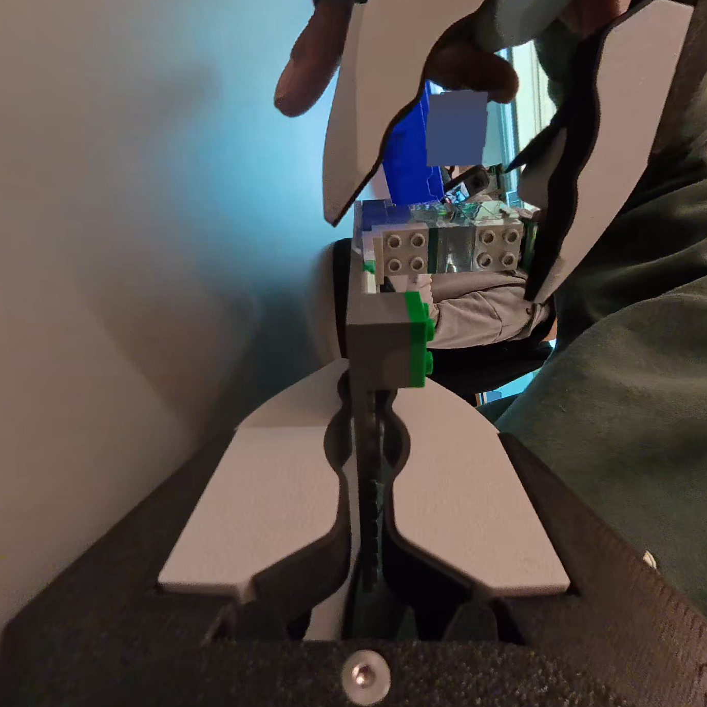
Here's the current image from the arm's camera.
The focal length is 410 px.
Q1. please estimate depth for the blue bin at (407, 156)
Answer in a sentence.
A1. The camera is 23.7 in from the blue bin at (407, 156).

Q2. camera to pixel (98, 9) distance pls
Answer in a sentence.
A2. I'd say 5.1 in.

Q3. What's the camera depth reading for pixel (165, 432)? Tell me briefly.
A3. Close to 4.5 in.

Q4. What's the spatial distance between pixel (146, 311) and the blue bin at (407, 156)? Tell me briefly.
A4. Looks like 22.1 in.

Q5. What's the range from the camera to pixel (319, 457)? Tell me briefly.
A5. 3.4 in or so.

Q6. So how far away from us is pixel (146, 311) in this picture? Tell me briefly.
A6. Roughly 4.7 in from the viewpoint.

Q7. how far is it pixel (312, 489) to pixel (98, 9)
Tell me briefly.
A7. 5.7 in or so.

